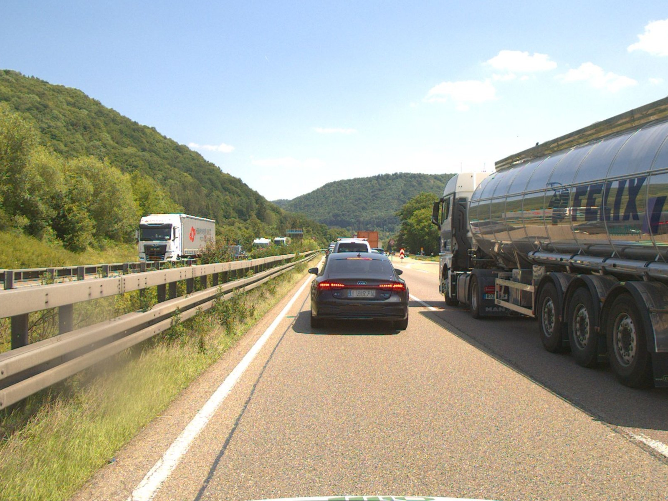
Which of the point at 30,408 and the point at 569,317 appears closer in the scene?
the point at 30,408

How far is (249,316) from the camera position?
13809 mm

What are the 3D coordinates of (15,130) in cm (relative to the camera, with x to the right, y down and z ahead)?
(-2466, -887, 5254)

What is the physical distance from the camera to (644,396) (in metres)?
7.13

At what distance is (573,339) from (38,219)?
60644 mm

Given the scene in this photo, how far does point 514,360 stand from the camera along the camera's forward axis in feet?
31.0

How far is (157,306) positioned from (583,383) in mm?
5298

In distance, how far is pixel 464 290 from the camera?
16788 millimetres

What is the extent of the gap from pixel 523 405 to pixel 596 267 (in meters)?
3.25

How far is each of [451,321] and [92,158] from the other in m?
67.4

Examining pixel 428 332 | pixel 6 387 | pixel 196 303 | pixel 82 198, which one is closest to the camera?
pixel 6 387

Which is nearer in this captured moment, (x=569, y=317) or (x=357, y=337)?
(x=569, y=317)

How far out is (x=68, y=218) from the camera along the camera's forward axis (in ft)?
211

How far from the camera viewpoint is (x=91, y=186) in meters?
67.4

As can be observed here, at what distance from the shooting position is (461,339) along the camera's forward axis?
11524 mm

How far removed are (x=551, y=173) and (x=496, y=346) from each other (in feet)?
9.52

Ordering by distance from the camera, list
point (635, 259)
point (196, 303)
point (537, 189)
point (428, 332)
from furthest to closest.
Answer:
1. point (428, 332)
2. point (537, 189)
3. point (196, 303)
4. point (635, 259)

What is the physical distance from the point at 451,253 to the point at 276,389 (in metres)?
12.0

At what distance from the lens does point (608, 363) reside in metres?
8.43

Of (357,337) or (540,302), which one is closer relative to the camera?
(540,302)

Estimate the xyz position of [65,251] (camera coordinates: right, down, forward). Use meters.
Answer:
(-25.04, 0.12, 63.42)

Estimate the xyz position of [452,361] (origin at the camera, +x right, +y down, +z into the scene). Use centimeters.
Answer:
(164, 147, 931)

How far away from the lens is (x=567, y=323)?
9.69 metres
